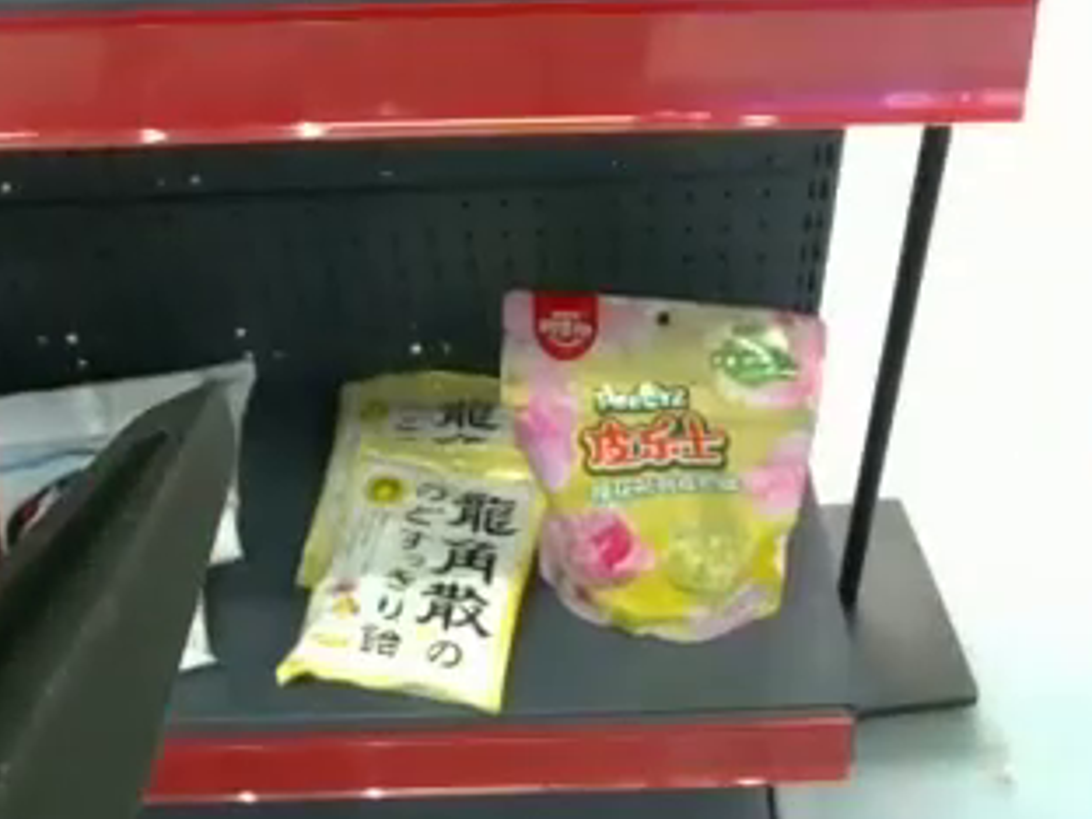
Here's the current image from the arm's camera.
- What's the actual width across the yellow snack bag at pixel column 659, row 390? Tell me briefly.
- 15.3 cm or so.
